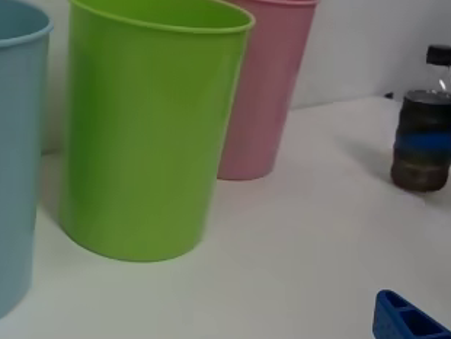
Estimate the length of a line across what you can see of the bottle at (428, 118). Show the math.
Physical span ≈ 17.6 cm
Edge pixels: (416, 191), (442, 45)
Apparent span = √((442 − 416)² + (191 − 45)²) = 148 px
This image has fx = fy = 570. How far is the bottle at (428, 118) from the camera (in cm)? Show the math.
Depth = focal length × physical span / apparent span = 570 × 17.6 / 148 = 67.8 cm
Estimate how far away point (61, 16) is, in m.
0.580
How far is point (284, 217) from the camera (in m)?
0.597
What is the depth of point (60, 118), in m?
0.637
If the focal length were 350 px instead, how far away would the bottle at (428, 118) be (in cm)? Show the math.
Depth = focal length × physical span / apparent span = 350 × 17.6 / 148 = 41.6 cm
